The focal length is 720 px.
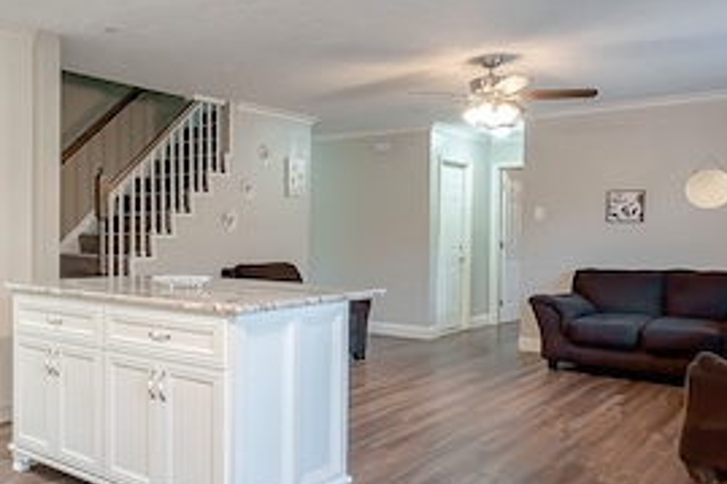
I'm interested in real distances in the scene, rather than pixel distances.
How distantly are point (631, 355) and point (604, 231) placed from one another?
64.3 inches

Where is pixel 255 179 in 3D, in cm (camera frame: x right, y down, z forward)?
(-109, -61, 711)

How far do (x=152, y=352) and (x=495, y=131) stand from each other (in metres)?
3.86

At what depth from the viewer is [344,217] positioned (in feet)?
29.1

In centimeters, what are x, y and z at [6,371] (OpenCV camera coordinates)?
(-216, 80, 404)

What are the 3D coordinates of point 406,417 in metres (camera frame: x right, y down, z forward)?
(0.22, 1.11, 4.81)

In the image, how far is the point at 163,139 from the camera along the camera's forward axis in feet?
20.4

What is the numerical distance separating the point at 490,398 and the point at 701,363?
5.80ft

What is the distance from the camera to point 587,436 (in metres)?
4.68

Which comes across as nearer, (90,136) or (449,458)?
(449,458)

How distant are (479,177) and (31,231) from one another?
654 cm

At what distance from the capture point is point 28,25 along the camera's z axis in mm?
3964

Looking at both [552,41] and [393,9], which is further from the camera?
[552,41]

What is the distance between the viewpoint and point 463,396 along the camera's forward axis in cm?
556

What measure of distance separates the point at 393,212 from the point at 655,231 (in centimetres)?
249

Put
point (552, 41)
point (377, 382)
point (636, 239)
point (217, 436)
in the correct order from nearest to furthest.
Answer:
point (217, 436)
point (552, 41)
point (377, 382)
point (636, 239)

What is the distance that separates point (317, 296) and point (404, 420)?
205cm

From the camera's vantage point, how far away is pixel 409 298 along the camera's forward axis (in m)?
8.46

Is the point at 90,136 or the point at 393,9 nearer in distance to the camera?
the point at 393,9

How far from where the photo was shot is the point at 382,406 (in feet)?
16.6

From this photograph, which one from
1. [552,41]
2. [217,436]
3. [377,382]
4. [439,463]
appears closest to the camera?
[217,436]

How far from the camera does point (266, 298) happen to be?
2.77 m

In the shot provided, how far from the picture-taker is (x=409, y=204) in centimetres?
844
